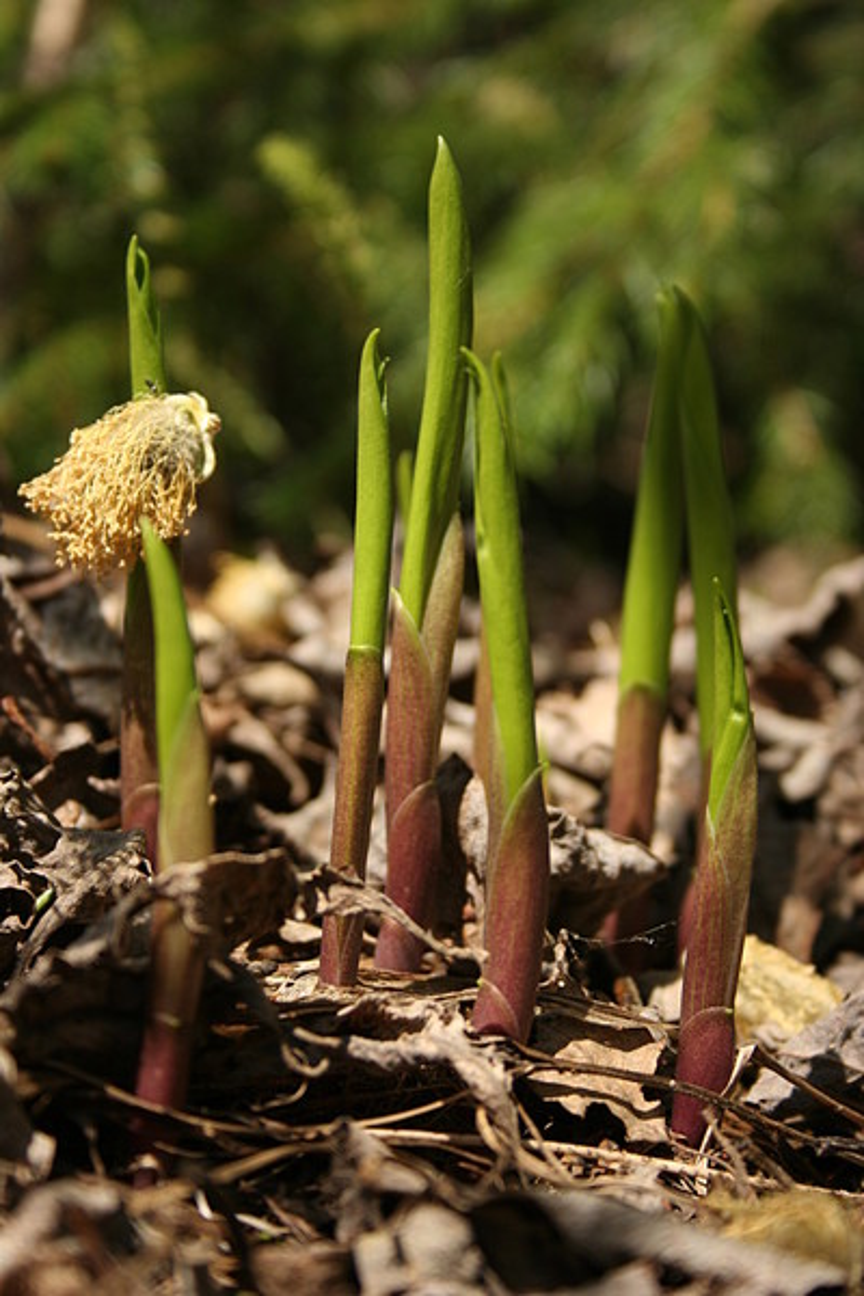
breadth of the young sprout at pixel (x=428, y=588): 0.9 centimeters
the young sprout at pixel (x=428, y=588) real-world length: 13.1 centimeters
the green leaf blade at pixel (x=439, y=385) longest visible dimension: 7.5 centimeters
the mottled purple stalk at pixel (x=720, y=888) range from camera: 29.4 centimeters
the green stem at pixel (x=135, y=588) span: 10.1 centimeters
